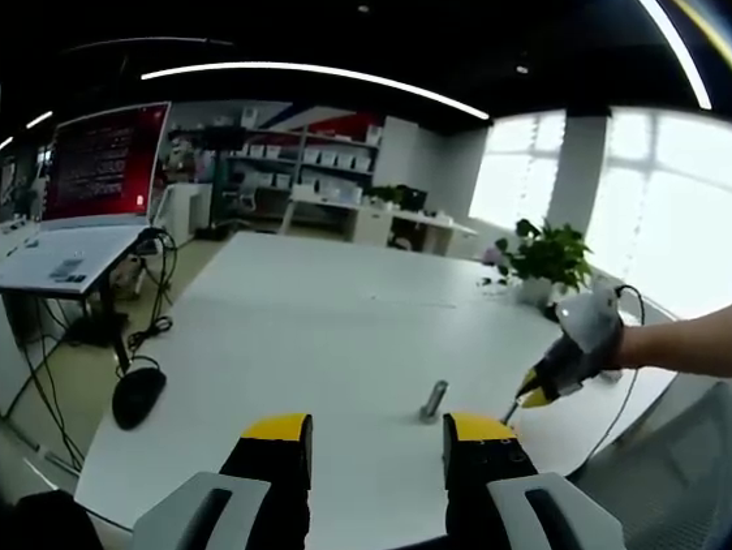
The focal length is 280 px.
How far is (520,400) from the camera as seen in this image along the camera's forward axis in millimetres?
339

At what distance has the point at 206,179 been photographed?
11.945ft

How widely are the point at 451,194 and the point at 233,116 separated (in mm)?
4797

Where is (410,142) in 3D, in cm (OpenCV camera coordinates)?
(94.1, -284.3, 539.6)

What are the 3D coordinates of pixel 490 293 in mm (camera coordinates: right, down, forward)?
(480, 68, 991)

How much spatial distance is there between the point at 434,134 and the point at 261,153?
12.048 ft

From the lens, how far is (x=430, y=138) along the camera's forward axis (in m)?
5.442

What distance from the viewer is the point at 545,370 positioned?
312 millimetres

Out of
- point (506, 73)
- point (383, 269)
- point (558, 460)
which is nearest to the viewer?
point (558, 460)

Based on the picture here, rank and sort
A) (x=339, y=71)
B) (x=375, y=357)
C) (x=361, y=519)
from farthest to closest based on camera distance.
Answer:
(x=339, y=71)
(x=375, y=357)
(x=361, y=519)

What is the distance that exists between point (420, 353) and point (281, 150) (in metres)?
5.490

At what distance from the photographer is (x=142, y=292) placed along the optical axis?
1.970m

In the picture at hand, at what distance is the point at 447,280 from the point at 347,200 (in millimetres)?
2581

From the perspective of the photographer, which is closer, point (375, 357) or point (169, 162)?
point (375, 357)

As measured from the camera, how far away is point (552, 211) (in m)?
2.583

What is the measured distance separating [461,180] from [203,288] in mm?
5019

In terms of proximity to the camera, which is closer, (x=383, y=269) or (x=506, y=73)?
(x=383, y=269)

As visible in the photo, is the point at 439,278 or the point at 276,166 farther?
the point at 276,166

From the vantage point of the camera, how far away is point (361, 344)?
1.711 ft

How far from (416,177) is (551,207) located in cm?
343.9

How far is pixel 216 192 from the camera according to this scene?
11.840 ft

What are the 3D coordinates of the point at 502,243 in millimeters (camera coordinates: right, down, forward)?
(564, -140, 1049)

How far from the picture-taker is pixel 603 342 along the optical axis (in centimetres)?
22.1
